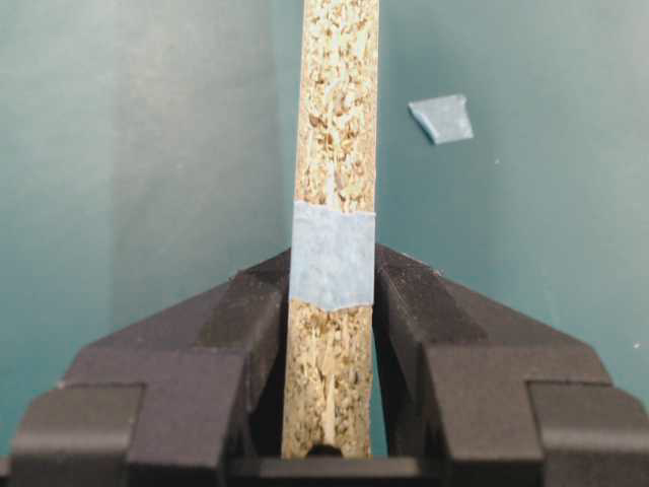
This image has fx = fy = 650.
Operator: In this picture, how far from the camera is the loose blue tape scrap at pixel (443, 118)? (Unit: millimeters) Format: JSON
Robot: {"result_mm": 215}
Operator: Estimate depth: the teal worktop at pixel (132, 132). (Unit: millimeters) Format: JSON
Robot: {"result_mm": 219}
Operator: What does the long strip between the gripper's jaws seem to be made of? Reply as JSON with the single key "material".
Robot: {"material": "chipboard"}
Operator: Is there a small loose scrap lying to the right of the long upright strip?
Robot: Yes, a small loose scrap lies to the right of the strip.
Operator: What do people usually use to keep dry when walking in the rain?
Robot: An umbrella or raincoat
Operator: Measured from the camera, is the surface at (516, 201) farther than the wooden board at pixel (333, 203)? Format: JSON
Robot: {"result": true}
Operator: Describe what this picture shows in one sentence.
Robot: Dark gripper jaws sit on either side of a narrow chipboard edge with a pale blue patch across it, above a teal surface where a small blue scrap lies.
